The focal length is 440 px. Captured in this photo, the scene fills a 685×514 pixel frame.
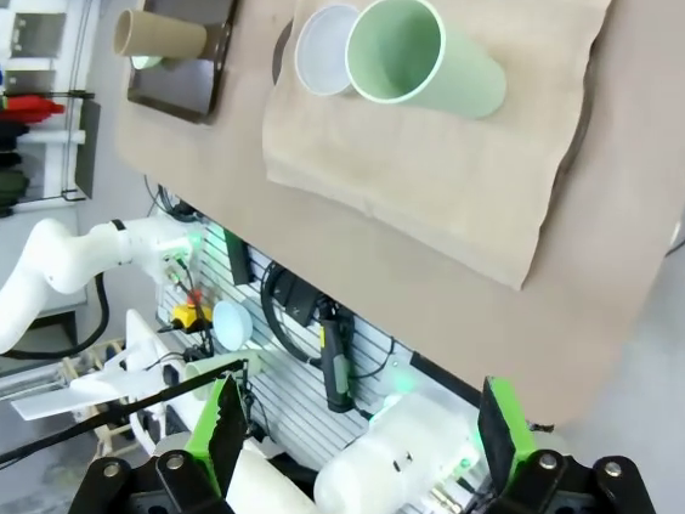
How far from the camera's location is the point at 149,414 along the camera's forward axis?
131.2 cm

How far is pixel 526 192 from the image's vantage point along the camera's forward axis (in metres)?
0.39

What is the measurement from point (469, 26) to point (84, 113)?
4.35 m

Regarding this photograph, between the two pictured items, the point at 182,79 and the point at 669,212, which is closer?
the point at 669,212

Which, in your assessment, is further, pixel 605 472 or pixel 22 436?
pixel 22 436

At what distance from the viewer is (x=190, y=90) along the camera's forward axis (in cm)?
77.0

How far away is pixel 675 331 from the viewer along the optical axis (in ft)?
3.24

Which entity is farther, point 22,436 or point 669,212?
point 22,436

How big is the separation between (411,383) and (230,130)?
515 mm

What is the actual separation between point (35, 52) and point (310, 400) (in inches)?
162.20

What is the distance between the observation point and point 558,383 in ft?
1.33

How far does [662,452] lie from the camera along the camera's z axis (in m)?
1.02

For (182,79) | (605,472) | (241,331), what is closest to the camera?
(605,472)

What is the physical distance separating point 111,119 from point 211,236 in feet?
9.49

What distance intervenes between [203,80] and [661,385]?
4.650 ft

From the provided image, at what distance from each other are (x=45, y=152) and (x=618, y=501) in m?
4.67

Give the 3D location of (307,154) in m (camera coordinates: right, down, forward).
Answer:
(-0.046, -0.134, 0.567)

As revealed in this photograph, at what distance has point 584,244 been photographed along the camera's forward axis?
0.38 metres

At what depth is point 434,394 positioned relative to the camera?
2.173ft

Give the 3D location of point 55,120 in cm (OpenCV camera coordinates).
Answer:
(-275.1, -132.4, 346.1)

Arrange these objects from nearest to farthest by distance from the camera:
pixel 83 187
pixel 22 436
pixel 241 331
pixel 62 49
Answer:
pixel 241 331 → pixel 22 436 → pixel 62 49 → pixel 83 187

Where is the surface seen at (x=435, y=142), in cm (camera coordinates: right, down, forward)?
(9.9, -12.3, 45.5)

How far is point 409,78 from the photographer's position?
38.2 centimetres
